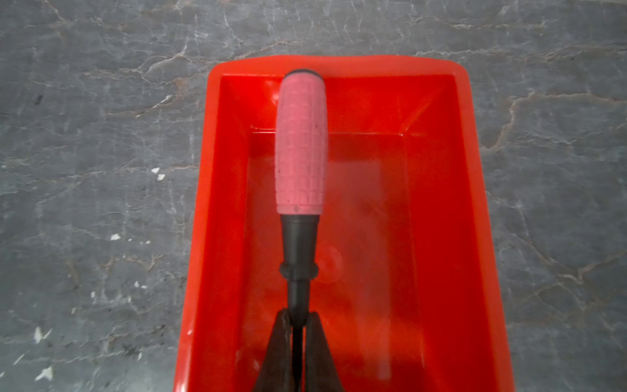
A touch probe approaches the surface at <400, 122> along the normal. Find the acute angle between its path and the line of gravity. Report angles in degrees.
88°.
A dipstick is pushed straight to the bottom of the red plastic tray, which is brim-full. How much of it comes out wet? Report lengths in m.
0.059 metres.
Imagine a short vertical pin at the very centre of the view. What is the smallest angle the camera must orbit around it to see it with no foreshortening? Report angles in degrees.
78°.
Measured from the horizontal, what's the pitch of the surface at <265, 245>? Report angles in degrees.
1°.
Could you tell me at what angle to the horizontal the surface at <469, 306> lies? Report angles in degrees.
89°.
